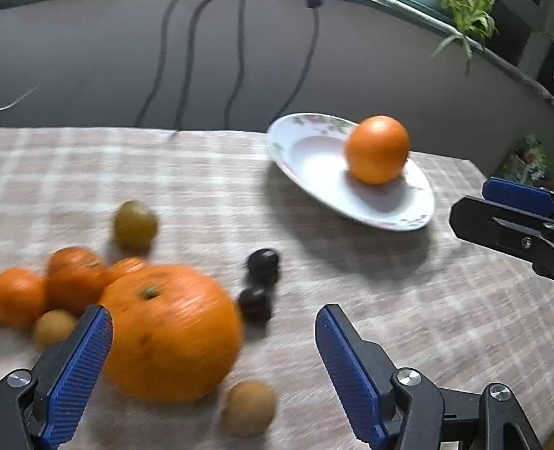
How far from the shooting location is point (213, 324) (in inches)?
5.65

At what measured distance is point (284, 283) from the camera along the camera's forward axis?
0.24 metres

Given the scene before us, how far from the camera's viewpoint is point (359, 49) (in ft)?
1.55

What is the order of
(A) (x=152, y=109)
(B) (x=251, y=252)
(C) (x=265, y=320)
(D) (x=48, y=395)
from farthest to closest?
(A) (x=152, y=109) > (B) (x=251, y=252) > (C) (x=265, y=320) > (D) (x=48, y=395)

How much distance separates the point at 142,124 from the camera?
46.0cm

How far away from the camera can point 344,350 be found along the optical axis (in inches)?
3.69

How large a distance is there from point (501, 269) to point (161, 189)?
375mm

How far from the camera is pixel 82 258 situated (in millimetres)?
169

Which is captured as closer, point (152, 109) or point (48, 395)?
point (48, 395)

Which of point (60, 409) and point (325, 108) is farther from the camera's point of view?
point (325, 108)

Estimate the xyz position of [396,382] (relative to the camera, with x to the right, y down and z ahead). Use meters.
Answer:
(0.031, 0.039, 0.076)

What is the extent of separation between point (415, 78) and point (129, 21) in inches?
18.62

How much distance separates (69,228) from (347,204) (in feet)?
0.79

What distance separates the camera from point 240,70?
452 millimetres

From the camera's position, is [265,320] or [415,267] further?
[415,267]

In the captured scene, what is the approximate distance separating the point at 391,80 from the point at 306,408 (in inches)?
20.76

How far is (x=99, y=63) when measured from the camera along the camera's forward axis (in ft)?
1.23

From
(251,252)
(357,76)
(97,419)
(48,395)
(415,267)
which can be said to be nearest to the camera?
(48,395)

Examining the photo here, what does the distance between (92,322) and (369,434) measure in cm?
8.6

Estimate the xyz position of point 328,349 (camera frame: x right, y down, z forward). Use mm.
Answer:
(18, 40, 107)

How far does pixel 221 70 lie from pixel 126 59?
0.13 meters

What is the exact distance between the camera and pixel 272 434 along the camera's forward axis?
16.0 centimetres

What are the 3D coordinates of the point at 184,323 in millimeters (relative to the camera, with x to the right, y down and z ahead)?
(-38, 42, 135)
